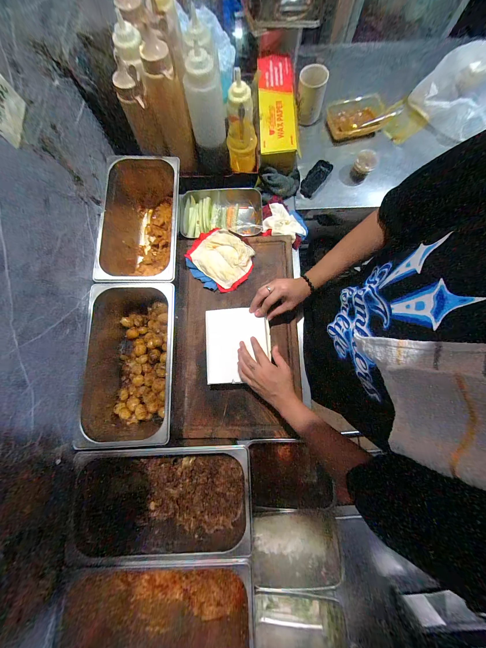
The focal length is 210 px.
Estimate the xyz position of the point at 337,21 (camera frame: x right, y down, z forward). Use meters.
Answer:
(0.490, -1.569, 1.099)

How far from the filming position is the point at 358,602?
437 mm

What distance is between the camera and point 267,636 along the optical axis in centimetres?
42.7

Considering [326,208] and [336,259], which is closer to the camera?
[336,259]

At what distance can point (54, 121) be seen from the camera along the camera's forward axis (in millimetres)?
368

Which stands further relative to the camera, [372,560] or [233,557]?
[372,560]

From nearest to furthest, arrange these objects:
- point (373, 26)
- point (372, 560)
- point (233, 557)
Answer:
1. point (233, 557)
2. point (372, 560)
3. point (373, 26)

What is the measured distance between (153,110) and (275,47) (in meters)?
0.489

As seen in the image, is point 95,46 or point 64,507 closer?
point 64,507

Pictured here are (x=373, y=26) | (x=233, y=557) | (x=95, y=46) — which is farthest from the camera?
(x=373, y=26)

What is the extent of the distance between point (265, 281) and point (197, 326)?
0.212m

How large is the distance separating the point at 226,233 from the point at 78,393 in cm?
48.5

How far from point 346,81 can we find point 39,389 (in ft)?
4.580

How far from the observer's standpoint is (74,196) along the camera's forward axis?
0.410 m

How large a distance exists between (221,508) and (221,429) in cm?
14.1

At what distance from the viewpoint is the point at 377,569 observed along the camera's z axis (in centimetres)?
47.2

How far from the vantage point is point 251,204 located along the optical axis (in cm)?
62.8

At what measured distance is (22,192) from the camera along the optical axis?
0.318m

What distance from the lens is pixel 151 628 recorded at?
400 mm

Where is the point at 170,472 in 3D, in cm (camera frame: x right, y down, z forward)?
(-14.9, 30.4, 43.4)

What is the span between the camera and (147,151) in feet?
1.805

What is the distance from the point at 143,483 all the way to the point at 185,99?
81.3cm

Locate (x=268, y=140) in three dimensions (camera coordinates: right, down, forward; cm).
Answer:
(6.7, -48.9, 56.6)
